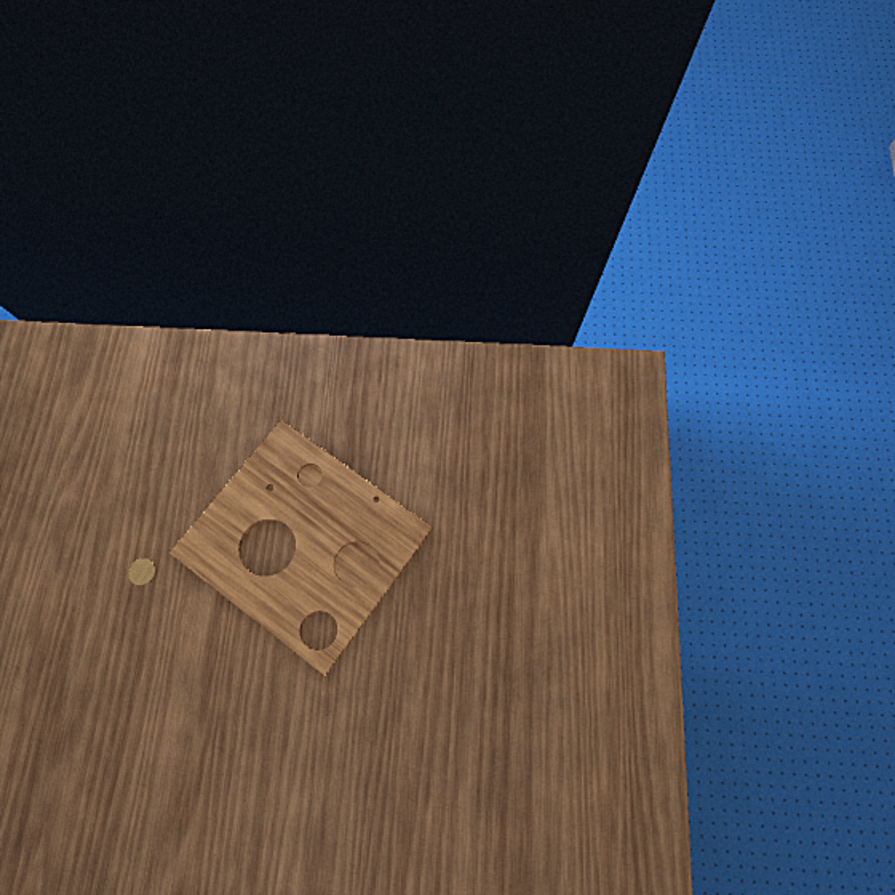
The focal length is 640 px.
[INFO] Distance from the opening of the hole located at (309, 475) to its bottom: 0.5 centimetres
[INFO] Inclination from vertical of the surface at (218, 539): 90°
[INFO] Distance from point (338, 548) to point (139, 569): 18.9 centimetres
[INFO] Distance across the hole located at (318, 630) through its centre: 3.5 centimetres
